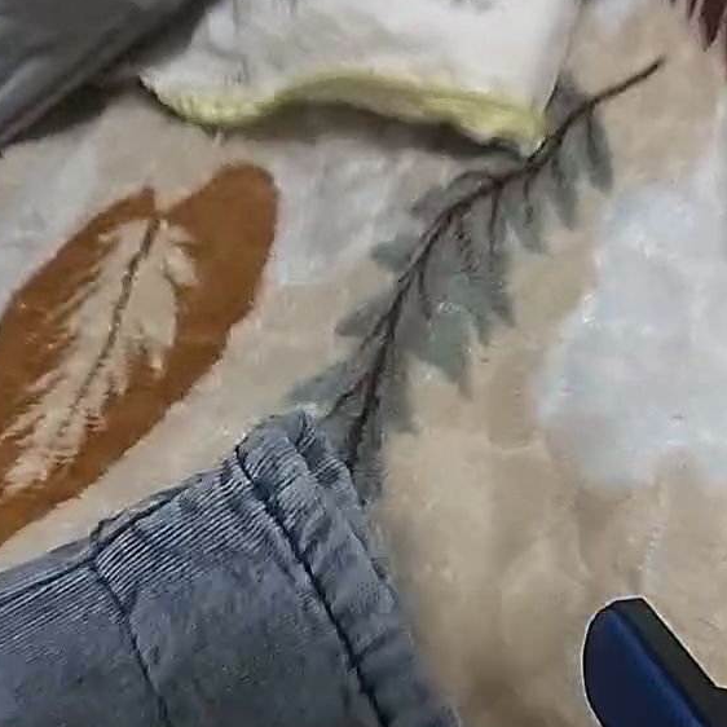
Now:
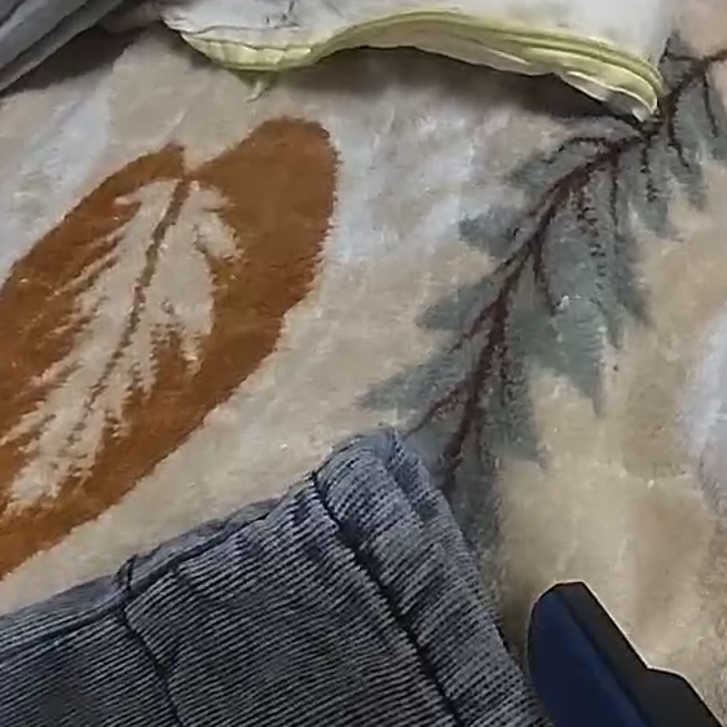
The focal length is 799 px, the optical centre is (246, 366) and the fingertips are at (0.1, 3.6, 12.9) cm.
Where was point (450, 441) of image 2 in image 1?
[355, 424]
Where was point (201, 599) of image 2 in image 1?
[153, 548]
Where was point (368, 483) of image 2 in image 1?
[274, 450]
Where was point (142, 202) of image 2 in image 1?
[121, 238]
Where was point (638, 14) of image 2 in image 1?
[521, 66]
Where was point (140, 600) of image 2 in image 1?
[107, 552]
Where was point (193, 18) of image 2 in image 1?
[165, 78]
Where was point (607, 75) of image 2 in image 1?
[491, 120]
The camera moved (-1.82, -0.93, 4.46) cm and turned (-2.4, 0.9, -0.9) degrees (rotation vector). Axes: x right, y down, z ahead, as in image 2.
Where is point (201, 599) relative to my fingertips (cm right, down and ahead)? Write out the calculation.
Match in image 1: (153, 548)
Lens distortion: small
Without the rotation = (153, 548) rotated by (2.4, -0.9, 0.9) degrees = (139, 512)
Shift in y = 512 - 599 = -87 px
Pixels from centre = 512 - 366 = 146 px
Depth = (focal length · move down - pixels from centre · move ahead) / shift = (799 · (-0.93) - 146 · 4.46) / (-87) = (-743.07 - 651.16) / (-87) = -1394.23 / (-87) = 16.0 cm
Right of the camera = (x - centre x) · depth / focal length = (201 - 246) · 16.0 / 799 = -0.9 cm
Down from the camera = (y - centre y) · depth / focal length = (599 - 366) · 16.0 / 799 = 4.7 cm
Offset = (right, down, depth) - fingertips = (-0.9, 4.7, 16.0) - (0.1, 3.6, 12.9) = (-1.0, 1.1, 3.1) cm
Between the fingers? no
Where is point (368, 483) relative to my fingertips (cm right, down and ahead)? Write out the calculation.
Match in image 1: (274, 450)
Lens distortion: small
Without the rotation = (274, 450) rotated by (2.4, -0.9, 0.9) degrees = (260, 417)
Shift in x = 260 - 368 = -108 px
Pixels from centre = 260 - 246 = 14 px
Depth = (focal length · move right - pixels from centre · move ahead) / shift = (799 · (-1.82) - 14 · 4.46) / (-108) = (-1454.18 - 62.44) / (-108) = -1516.62 / (-108) = 14.0 cm
Right of the camera = (x - centre x) · depth / focal length = (368 - 246) · 14.0 / 799 = 2.1 cm
Down from the camera = (y - centre y) · depth / focal length = (483 - 366) · 14.0 / 799 = 2.1 cm
Offset = (right, down, depth) - fingertips = (2.1, 2.1, 14.0) - (0.1, 3.6, 12.9) = (2.0, -1.5, 1.1) cm
Between the fingers? maybe
